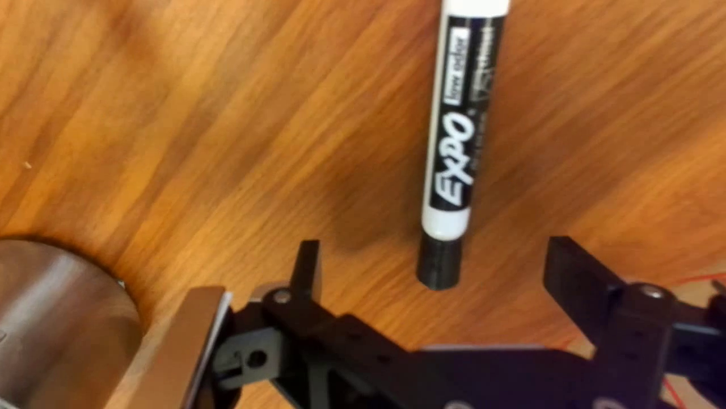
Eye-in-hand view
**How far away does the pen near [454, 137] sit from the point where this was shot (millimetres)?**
~136 mm

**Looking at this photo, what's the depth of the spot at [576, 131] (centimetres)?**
~15.0 cm

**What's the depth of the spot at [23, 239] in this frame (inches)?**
~7.5 in

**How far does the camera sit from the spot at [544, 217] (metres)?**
~0.170 m

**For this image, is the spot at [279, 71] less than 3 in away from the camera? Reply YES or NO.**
NO

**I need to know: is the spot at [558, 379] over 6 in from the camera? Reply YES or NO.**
NO

